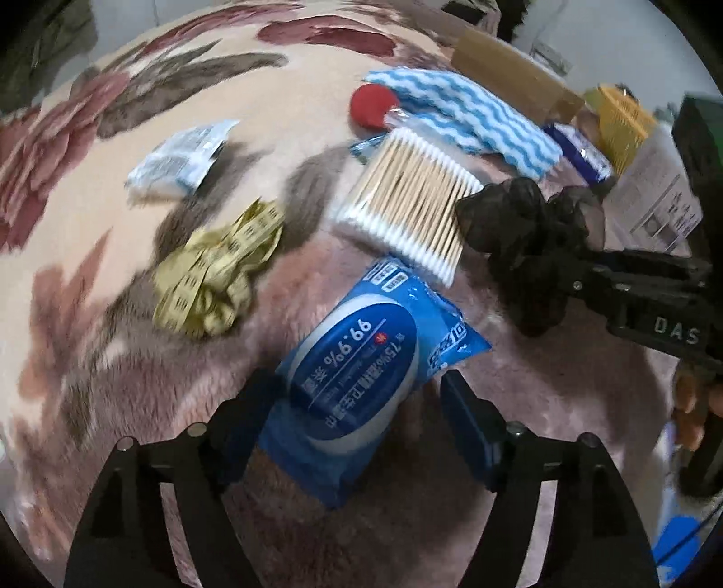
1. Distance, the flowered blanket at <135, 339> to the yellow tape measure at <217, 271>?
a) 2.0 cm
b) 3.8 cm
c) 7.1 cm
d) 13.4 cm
c) 7.1 cm
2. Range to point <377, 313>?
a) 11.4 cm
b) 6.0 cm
a) 11.4 cm
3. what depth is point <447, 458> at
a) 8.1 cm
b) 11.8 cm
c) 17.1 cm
b) 11.8 cm
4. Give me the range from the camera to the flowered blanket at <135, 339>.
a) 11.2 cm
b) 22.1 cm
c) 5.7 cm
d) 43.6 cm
a) 11.2 cm
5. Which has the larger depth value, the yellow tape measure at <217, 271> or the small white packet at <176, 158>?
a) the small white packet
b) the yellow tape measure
a) the small white packet
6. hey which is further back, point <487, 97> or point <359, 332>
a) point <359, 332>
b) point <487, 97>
b) point <487, 97>
